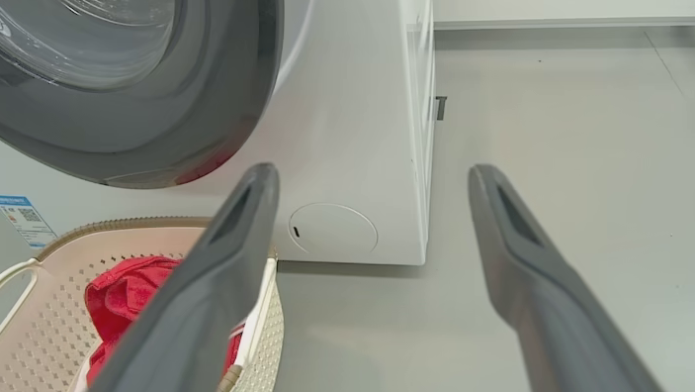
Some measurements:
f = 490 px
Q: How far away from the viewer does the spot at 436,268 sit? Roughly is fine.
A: 65 centimetres
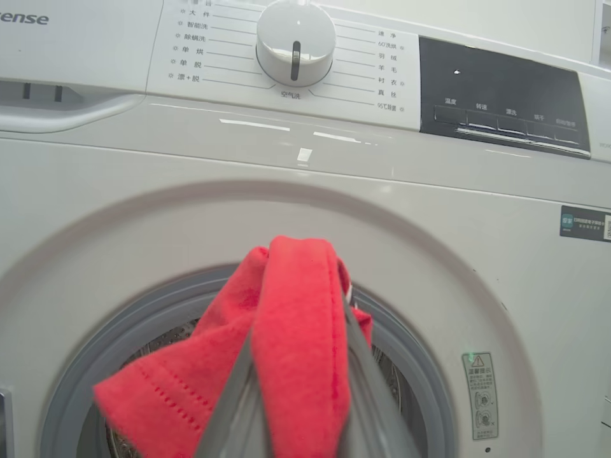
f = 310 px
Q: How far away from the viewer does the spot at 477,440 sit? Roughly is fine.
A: 24 centimetres
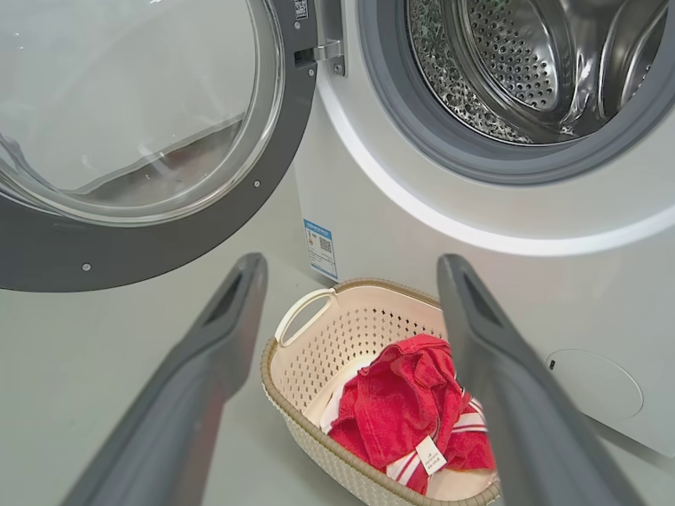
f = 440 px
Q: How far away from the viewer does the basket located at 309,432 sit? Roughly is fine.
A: 44 centimetres
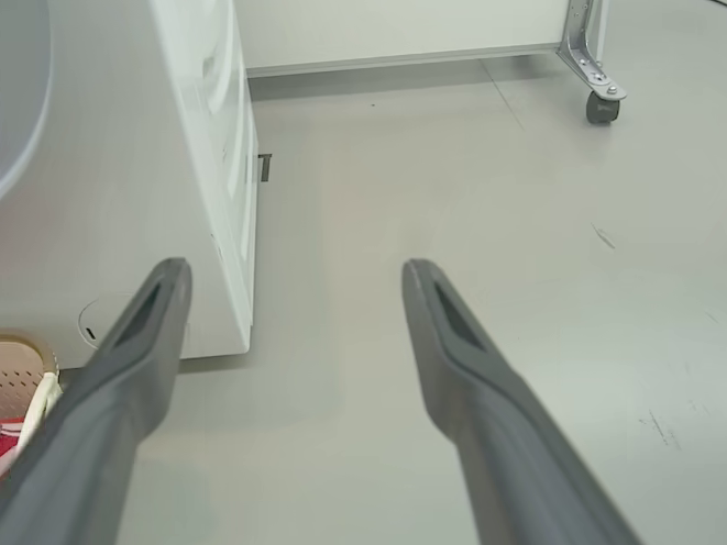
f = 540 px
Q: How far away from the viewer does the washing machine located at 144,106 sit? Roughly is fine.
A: 36 centimetres
